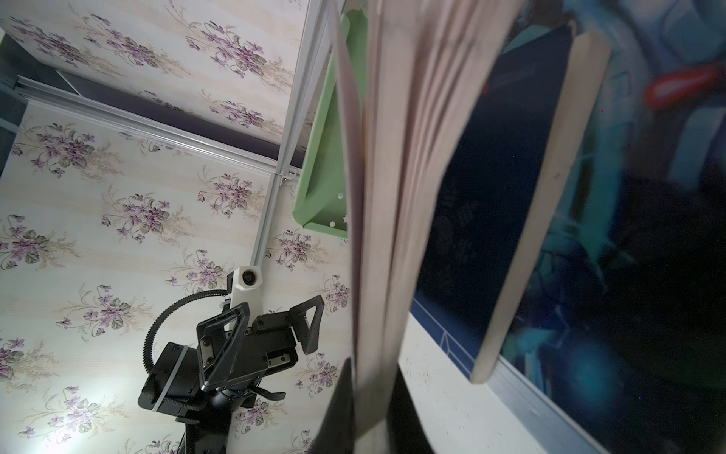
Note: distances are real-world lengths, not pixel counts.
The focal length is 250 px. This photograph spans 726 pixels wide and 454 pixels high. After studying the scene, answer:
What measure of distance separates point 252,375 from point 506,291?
0.32 m

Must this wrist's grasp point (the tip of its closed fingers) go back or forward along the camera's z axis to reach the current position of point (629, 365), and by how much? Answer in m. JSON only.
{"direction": "back", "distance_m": 0.025}

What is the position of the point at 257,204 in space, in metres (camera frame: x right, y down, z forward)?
(-0.330, -0.059, 0.765)

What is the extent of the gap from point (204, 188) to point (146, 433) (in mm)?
593

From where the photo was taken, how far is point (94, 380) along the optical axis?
602 millimetres

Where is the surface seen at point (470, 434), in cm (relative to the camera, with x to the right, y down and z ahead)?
(17.0, 32.3, 41.9)

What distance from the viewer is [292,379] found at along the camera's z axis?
0.78 metres

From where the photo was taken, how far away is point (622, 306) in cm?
7.3

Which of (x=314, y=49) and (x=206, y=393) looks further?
(x=206, y=393)

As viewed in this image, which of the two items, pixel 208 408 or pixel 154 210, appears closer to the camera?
pixel 208 408

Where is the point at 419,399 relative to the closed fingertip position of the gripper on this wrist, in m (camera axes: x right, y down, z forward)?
(0.112, 0.302, 0.455)

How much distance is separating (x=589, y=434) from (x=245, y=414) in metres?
0.89

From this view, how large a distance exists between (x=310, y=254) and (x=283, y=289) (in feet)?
0.41

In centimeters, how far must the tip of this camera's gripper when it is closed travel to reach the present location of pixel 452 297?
5.4

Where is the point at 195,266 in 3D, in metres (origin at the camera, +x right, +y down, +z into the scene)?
(-0.473, 0.107, 0.697)

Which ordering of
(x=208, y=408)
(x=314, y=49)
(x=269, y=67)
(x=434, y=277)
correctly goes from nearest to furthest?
(x=434, y=277)
(x=314, y=49)
(x=208, y=408)
(x=269, y=67)

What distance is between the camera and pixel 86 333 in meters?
0.60

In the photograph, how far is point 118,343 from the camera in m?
0.62

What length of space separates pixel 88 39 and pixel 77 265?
46.3 centimetres

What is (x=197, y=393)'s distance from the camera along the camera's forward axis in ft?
1.15

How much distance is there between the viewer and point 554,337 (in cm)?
8.7

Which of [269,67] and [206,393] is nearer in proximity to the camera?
[206,393]

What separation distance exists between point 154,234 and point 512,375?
32.89 inches

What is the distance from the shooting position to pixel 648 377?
0.07 meters

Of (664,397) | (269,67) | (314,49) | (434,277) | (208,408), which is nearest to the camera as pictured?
(664,397)

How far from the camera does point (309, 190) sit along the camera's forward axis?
25.6 cm

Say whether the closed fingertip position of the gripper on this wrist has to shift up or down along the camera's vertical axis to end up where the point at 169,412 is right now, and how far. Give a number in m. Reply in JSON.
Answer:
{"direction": "down", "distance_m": 0.181}
